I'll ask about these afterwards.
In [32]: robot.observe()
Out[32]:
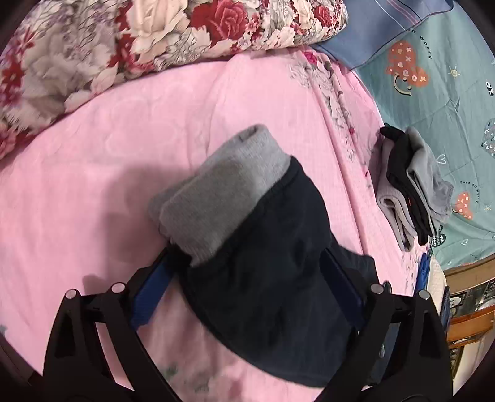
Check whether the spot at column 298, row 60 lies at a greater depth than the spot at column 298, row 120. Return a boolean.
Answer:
true
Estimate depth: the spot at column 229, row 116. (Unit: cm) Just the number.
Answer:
18
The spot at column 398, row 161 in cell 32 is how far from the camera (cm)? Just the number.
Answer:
26
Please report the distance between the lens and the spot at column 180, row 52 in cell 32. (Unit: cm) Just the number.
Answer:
13
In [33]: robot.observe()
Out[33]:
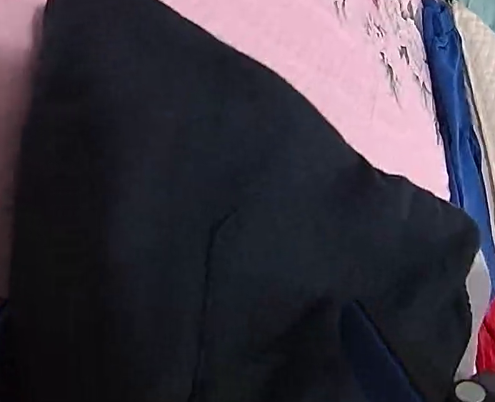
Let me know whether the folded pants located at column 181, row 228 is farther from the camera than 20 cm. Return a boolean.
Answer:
false
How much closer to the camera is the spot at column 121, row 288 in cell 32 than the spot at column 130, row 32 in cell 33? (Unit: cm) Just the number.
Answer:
5
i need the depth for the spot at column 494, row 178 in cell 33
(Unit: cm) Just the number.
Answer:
62
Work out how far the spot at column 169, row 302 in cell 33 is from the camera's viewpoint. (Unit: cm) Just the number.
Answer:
10
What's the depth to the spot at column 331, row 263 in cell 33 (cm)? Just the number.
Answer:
14
